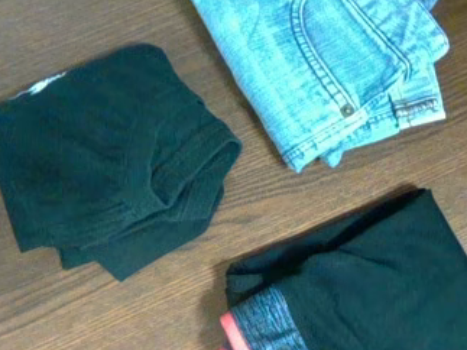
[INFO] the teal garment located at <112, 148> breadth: 0.163 m
